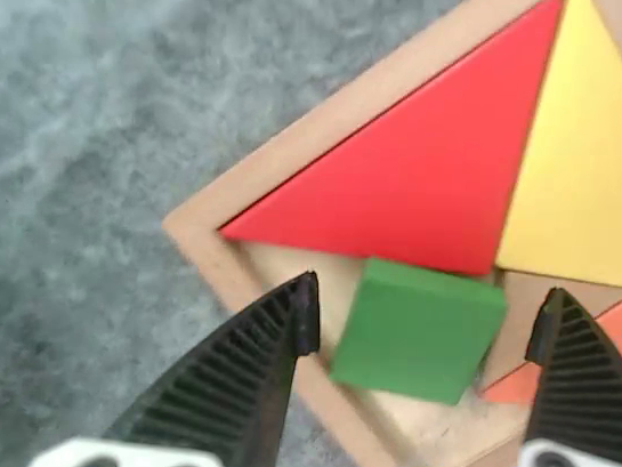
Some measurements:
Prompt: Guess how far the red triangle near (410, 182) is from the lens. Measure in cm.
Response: 12.7 cm

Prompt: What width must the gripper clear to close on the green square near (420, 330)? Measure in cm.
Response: 3.6 cm

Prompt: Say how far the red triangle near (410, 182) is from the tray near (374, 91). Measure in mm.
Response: 23 mm

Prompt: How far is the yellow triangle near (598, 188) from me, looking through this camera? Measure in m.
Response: 0.129 m

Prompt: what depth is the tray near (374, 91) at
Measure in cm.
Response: 12.3 cm

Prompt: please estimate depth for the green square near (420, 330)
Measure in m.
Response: 0.128 m

